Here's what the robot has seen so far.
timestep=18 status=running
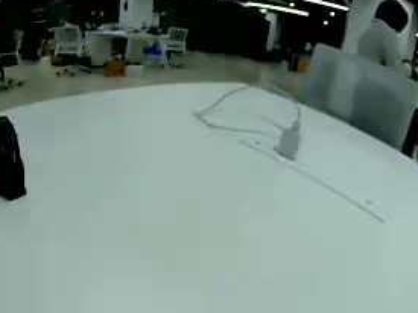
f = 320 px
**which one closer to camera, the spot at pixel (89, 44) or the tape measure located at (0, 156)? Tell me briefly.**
That would be the tape measure located at (0, 156).

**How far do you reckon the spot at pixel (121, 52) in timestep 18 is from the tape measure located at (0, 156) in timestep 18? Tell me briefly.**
About 171.8 inches apart.

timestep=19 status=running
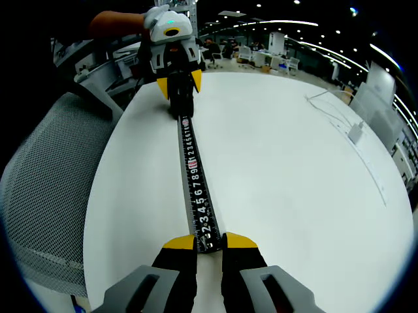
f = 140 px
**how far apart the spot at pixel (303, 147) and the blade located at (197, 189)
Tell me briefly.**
Looks like 7.8 inches.

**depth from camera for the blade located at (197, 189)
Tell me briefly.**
6.0 inches, roughly.

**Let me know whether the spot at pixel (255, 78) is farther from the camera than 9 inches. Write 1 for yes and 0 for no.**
1

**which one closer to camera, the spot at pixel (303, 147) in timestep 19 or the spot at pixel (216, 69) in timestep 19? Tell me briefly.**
The spot at pixel (303, 147) in timestep 19 is nearer the lens.

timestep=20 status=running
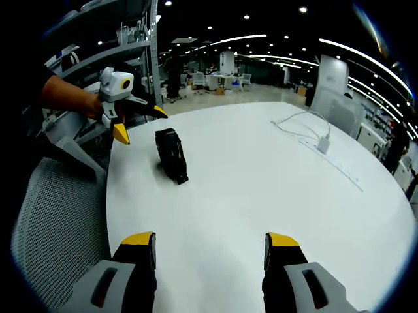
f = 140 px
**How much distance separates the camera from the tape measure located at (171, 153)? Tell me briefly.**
Maybe 9.9 inches.

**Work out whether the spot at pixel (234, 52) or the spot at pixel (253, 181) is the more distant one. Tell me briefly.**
Looks like the spot at pixel (234, 52).

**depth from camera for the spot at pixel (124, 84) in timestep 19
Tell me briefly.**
Roughly 32.3 inches.

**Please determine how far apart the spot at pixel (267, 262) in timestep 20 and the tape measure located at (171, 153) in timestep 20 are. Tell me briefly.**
It comes to 9.1 inches.

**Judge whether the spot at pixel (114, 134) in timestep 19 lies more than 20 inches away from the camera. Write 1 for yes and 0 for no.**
0

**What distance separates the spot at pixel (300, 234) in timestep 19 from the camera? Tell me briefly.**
That's 4.7 inches.

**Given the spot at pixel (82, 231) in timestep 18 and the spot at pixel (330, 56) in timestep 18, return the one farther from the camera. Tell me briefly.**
That would be the spot at pixel (330, 56) in timestep 18.

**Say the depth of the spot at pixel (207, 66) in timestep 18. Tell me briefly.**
It's 197.4 inches away.

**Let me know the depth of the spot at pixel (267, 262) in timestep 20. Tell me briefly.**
The spot at pixel (267, 262) in timestep 20 sits about 2.7 inches away.

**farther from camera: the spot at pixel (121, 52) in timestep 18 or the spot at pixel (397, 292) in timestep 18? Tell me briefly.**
The more distant is the spot at pixel (121, 52) in timestep 18.

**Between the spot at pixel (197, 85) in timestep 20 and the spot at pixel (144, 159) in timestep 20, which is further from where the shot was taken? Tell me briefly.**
The spot at pixel (197, 85) in timestep 20, by depth.

